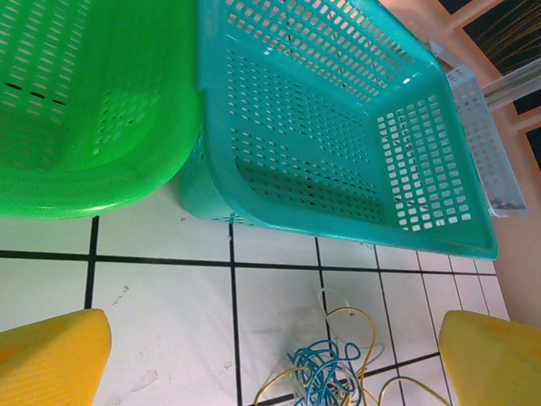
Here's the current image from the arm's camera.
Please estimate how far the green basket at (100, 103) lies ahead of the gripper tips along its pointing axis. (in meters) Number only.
0.154
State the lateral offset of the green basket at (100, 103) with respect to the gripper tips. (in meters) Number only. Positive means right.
-0.112
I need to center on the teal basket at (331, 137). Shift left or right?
right
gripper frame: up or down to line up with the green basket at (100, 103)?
up
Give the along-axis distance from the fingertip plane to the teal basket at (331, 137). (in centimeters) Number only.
32.5
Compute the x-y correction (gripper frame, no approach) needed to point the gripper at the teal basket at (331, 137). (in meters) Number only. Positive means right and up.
(0.072, -0.033)
